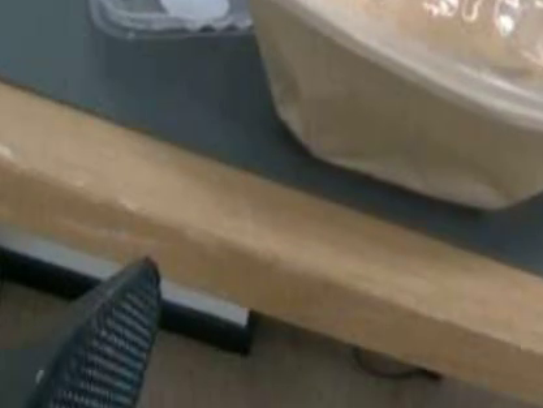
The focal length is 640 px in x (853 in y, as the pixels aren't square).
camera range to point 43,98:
24.3 cm
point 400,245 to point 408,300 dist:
2.2 cm
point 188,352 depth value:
112.8 cm
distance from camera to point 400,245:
23.2 cm
